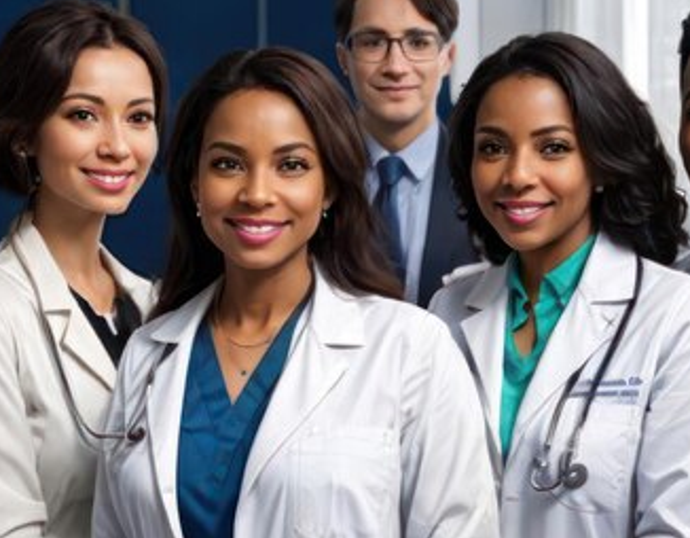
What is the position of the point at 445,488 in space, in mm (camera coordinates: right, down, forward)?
(131, 287, 1796)

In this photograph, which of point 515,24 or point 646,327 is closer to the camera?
point 646,327

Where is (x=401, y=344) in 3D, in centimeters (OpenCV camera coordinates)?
(8, 10, 186)

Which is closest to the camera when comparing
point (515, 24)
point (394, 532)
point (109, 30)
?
point (394, 532)

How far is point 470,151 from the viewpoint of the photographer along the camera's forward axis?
221cm

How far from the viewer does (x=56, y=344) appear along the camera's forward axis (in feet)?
6.67

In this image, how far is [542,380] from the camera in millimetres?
1970

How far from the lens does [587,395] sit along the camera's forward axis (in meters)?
1.93

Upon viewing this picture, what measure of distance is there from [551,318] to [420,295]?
766 mm

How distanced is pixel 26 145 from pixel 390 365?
709 millimetres

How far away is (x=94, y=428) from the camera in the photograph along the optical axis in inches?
80.4

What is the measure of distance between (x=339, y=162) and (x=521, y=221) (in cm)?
30

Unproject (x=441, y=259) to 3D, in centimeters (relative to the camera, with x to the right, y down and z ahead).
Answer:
(20, -2, 281)

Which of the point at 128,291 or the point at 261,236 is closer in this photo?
the point at 261,236

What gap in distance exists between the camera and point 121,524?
6.16 feet

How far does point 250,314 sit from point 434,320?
28 cm

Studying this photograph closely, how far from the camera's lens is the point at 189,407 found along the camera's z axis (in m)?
1.88

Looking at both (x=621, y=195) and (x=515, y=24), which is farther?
(x=515, y=24)

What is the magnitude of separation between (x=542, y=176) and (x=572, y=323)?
0.22 m

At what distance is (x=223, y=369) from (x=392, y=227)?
1000 millimetres

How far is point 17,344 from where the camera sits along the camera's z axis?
199 centimetres

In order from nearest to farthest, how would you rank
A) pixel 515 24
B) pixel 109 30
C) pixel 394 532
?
pixel 394 532 → pixel 109 30 → pixel 515 24

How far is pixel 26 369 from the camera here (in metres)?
1.99
